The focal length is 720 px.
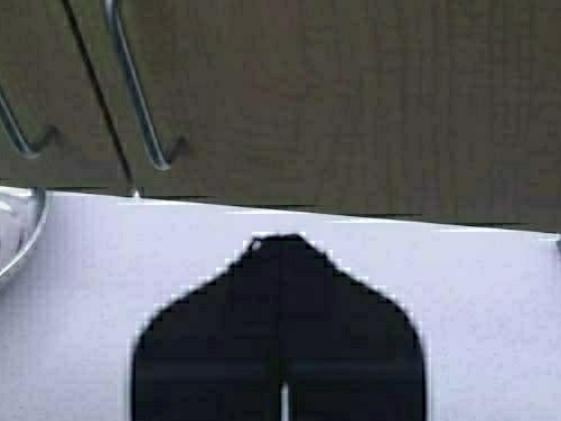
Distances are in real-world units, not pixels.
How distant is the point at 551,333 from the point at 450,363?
0.323 ft

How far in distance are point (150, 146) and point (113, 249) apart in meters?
0.47

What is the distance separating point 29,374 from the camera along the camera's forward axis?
68.8 centimetres

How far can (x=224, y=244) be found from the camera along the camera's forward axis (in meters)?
0.78

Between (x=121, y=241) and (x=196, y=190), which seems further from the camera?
(x=121, y=241)

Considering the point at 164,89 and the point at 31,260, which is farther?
the point at 31,260

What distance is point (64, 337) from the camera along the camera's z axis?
0.71 metres

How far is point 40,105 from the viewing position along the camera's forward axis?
14.15 inches

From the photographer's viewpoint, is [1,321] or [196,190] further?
[1,321]

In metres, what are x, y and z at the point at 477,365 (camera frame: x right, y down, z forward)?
(0.175, 0.138, 0.633)

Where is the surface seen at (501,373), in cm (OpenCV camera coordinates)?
(19.3, 14.3, 62.4)

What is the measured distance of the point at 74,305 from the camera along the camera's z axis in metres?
0.74

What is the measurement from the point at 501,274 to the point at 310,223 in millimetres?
208

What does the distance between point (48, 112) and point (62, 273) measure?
0.45m

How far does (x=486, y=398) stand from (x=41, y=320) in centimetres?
43.7

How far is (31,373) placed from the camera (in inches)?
27.10

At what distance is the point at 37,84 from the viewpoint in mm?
350

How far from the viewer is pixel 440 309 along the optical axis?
2.234ft

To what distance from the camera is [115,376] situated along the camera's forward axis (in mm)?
674

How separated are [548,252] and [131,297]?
0.42 m

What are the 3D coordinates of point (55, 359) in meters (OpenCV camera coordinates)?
(-0.215, 0.143, 0.697)
